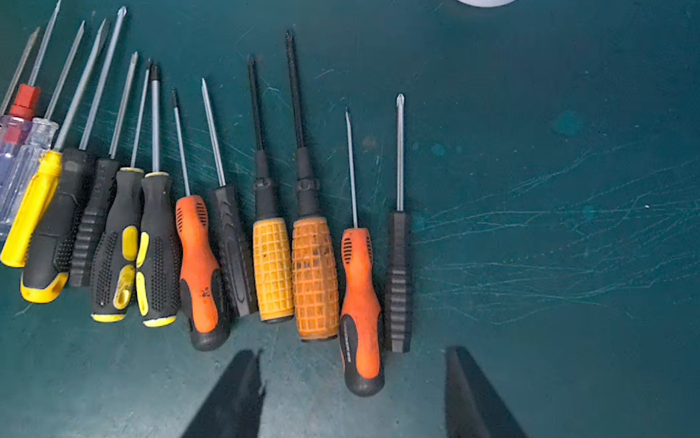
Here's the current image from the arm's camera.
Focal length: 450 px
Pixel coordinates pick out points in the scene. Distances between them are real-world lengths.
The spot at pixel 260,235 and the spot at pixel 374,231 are 7.3 centimeters apart.
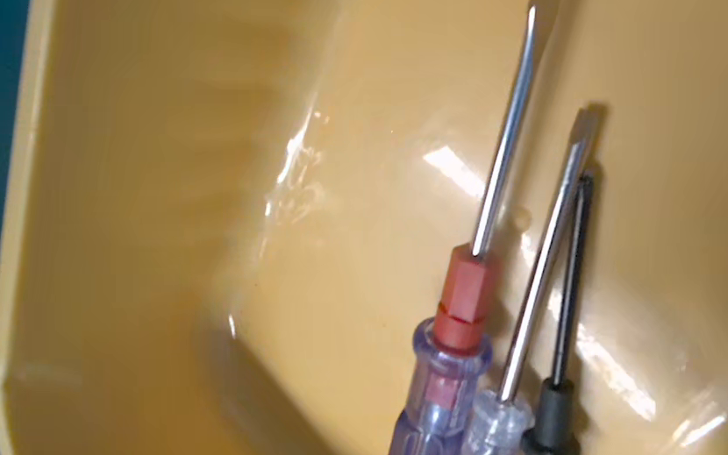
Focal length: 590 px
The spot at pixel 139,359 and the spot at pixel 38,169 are 6.5 centimeters apart.
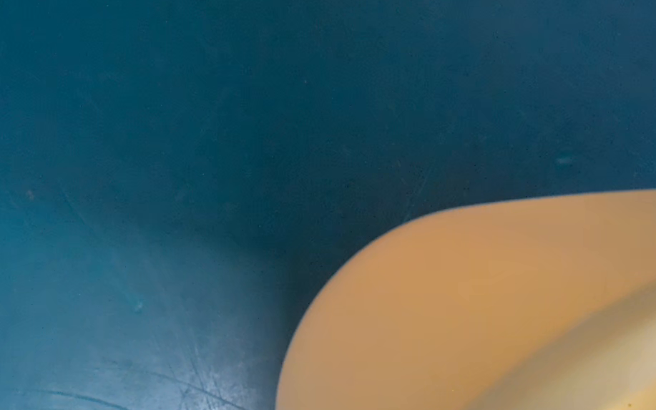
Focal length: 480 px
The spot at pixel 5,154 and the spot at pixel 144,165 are 3.8 centimeters apart.
